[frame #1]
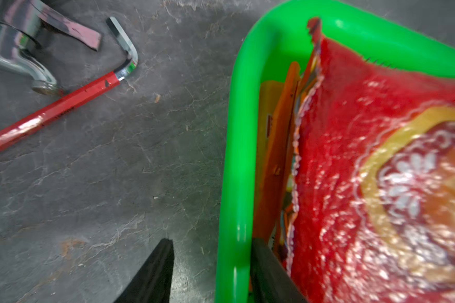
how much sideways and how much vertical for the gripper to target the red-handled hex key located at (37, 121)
Left by 13.6 cm; up by 4.5 cm.

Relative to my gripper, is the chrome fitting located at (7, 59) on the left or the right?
Left.

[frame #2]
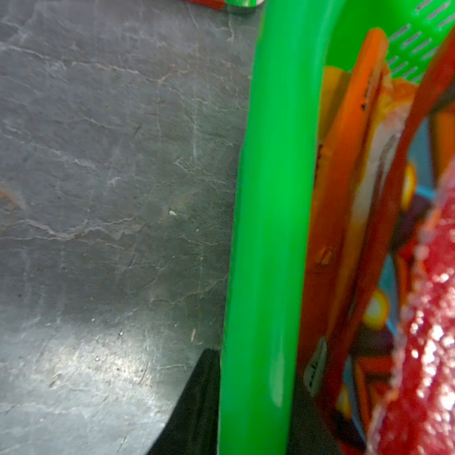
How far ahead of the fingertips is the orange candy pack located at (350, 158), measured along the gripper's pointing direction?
About 4.3 cm.

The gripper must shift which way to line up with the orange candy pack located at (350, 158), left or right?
Right.

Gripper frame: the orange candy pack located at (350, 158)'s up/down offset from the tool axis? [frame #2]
Up by 6.2 cm.

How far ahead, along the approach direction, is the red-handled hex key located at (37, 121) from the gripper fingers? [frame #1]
About 7.2 cm.

